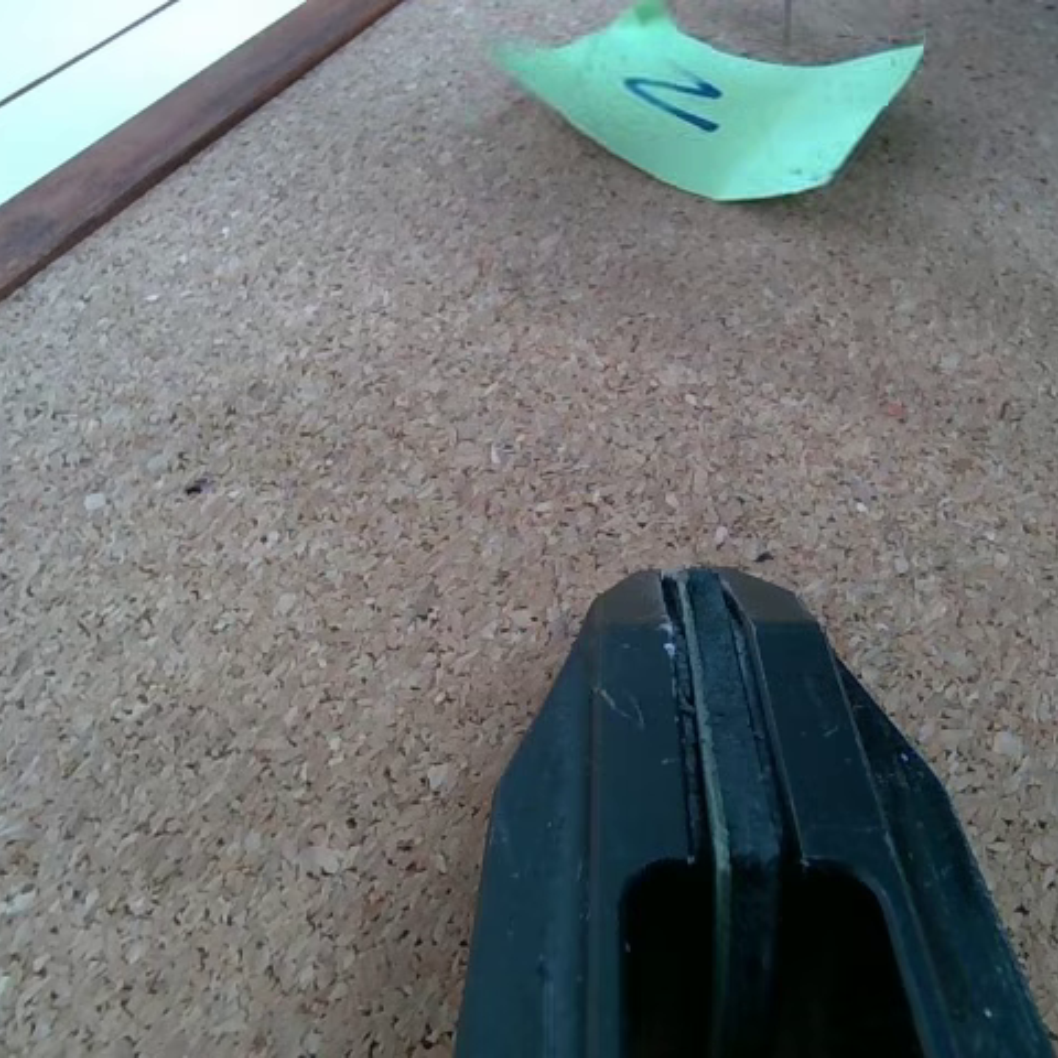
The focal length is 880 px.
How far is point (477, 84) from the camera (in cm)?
18.6
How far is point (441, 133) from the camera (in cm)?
17.4
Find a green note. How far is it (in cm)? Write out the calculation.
Location: (726, 126)
Endpoints: (508, 69), (864, 130)
Size in the image = √((864 − 508)² + (130 − 69)²) = 361 px
True size ≈ 7.6 cm
Distance = focal length × true size ÷ size in the image = 880 × 7.6 ÷ 361 = 18.5 cm
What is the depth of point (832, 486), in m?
0.12
